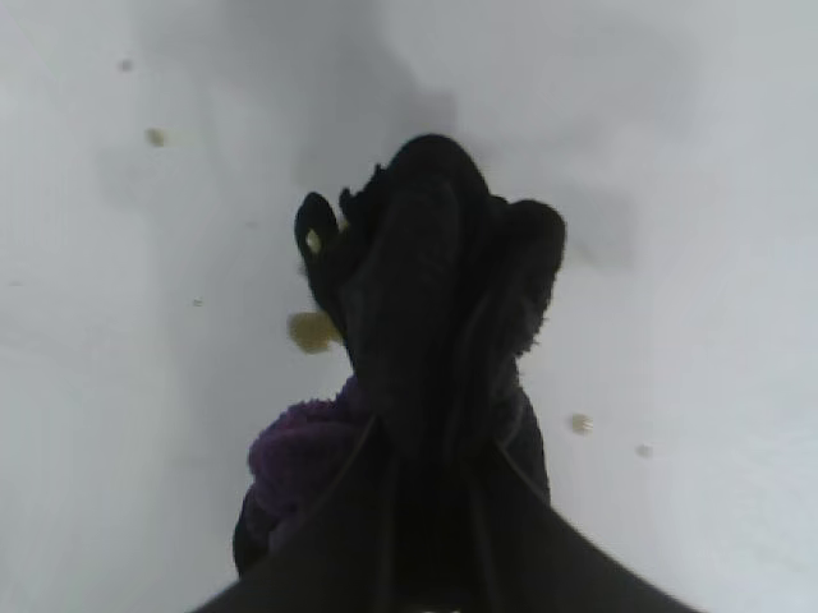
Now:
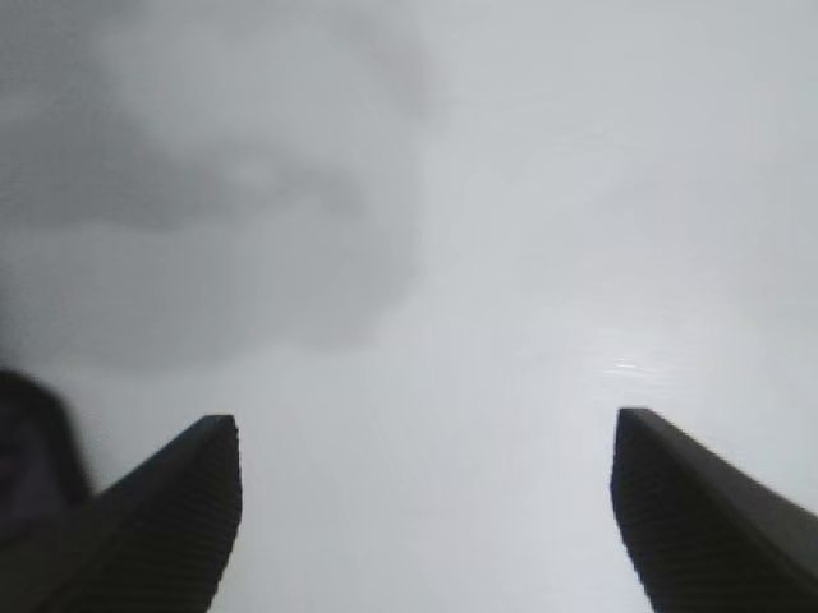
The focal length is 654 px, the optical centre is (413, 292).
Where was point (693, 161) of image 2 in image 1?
out of view
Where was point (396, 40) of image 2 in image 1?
out of view
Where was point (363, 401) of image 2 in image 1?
out of view
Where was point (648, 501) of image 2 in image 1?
on the gripper
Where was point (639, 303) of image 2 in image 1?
out of view
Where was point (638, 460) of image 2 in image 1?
on the gripper
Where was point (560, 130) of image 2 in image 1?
out of view
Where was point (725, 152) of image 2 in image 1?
out of view
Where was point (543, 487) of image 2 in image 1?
out of view
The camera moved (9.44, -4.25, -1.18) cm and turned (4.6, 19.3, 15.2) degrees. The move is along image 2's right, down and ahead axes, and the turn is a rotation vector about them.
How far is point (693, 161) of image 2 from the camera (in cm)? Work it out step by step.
Match in image 1: out of view, so can't triangulate
Depth ≈ 26.2 cm
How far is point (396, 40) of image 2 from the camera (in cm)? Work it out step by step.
Match in image 1: out of view, so can't triangulate
Depth ≈ 25.1 cm
